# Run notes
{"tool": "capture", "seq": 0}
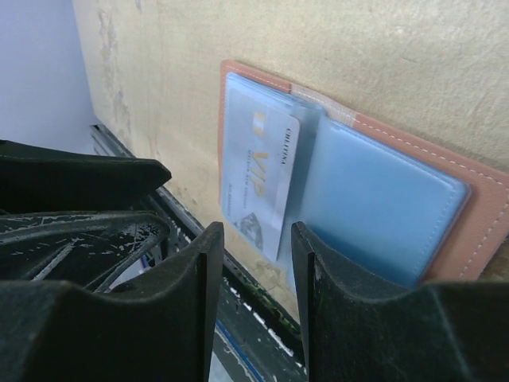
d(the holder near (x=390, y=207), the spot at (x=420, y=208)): 1 cm
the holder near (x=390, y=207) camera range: 11 cm
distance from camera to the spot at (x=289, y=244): 16 cm
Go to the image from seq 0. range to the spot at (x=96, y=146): 63 cm
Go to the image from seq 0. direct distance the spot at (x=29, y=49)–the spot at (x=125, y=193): 54 cm
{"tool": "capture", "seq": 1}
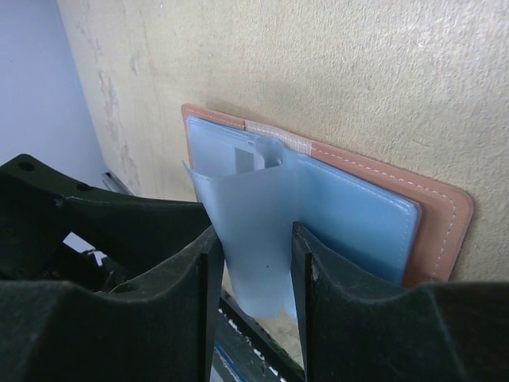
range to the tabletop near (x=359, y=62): 10 cm
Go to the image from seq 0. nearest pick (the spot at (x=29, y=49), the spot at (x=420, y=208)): The spot at (x=420, y=208)
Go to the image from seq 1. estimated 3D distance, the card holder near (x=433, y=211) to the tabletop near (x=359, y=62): 5 cm
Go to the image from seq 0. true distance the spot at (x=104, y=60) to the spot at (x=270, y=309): 41 cm
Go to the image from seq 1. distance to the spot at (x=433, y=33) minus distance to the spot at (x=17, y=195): -9 cm
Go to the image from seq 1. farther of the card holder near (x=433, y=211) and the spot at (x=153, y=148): The spot at (x=153, y=148)
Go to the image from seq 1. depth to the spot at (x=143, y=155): 35 cm
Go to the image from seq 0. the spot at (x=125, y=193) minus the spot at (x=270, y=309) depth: -7 cm
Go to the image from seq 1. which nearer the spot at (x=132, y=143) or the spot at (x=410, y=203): The spot at (x=410, y=203)
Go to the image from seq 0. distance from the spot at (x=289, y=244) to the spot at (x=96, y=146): 60 cm
